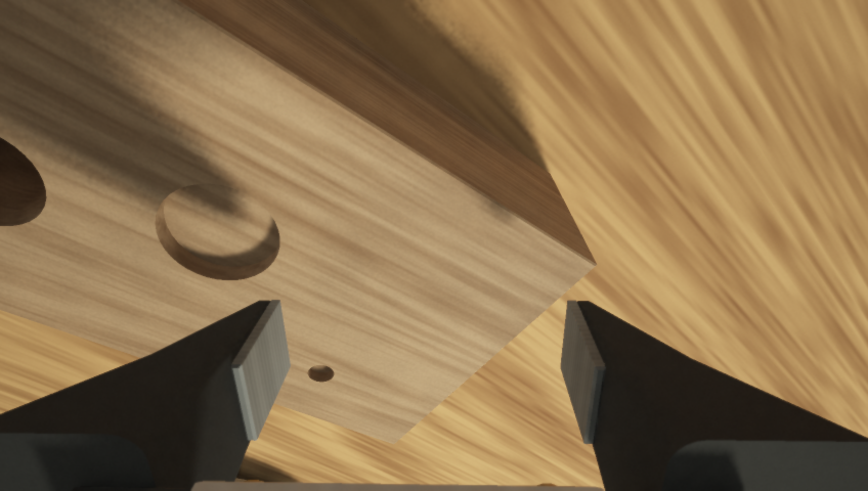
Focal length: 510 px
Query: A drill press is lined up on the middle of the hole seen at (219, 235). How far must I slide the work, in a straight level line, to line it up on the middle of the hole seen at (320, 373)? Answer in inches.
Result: 2.2
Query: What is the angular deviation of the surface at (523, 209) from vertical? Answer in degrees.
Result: 0
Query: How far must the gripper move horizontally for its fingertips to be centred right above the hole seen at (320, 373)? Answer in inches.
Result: 2.0
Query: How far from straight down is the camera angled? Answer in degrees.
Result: 37
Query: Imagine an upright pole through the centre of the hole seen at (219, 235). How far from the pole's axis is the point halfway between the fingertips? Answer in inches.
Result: 1.9
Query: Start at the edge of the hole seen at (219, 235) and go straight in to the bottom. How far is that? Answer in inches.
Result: 0.2
